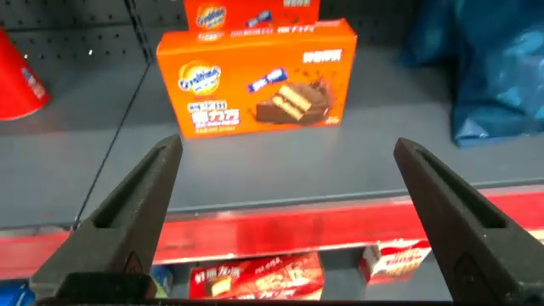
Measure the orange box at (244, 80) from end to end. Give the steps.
Physical size ~ 17.2 cm
Endpoints: (166, 86), (349, 72)
Size in pixels = sqrt((349 - 166)**2 + (86 - 72)**2) = 184 px
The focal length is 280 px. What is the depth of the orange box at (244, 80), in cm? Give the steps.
Depth = focal length * physical size / size in pixels = 280 * 17.2 / 184 = 26.2 cm
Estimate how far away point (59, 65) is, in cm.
42.4
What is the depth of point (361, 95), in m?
0.359
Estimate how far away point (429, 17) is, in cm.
36.5
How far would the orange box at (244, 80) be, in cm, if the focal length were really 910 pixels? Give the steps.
Depth = focal length * physical size / size in pixels = 910 * 17.2 / 184 = 85.1 cm
